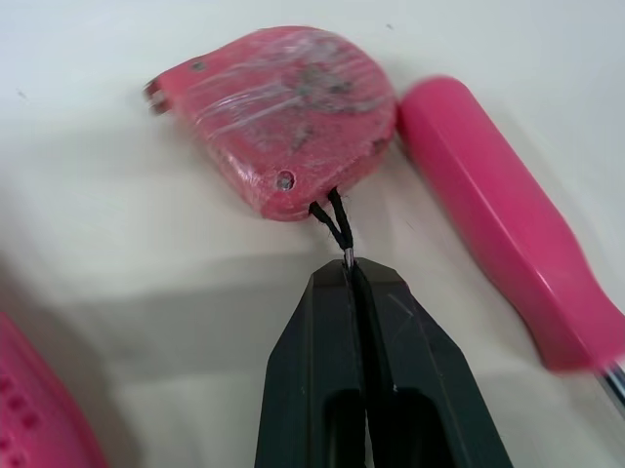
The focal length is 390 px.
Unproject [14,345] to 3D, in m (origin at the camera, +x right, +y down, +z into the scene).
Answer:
(-0.066, 0.024, 0.083)

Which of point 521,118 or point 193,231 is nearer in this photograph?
point 193,231

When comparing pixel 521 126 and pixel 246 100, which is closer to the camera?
pixel 246 100

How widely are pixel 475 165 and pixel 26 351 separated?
118 millimetres

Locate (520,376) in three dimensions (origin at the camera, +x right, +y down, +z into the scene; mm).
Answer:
(53, 37, 99)

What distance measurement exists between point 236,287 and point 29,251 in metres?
0.057

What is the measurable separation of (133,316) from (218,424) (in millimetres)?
34

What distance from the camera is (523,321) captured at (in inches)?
4.16

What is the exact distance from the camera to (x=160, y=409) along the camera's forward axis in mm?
88

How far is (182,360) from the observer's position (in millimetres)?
93

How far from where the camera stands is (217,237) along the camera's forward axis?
0.108 m

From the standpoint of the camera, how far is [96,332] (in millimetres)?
94

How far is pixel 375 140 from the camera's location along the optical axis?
0.333 ft

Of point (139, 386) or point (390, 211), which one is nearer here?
point (139, 386)

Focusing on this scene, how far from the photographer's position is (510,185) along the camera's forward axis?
103 millimetres

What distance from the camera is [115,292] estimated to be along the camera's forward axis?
99 millimetres

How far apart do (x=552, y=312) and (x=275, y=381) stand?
0.074 metres

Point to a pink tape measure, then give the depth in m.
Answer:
[284, 116], 0.101 m
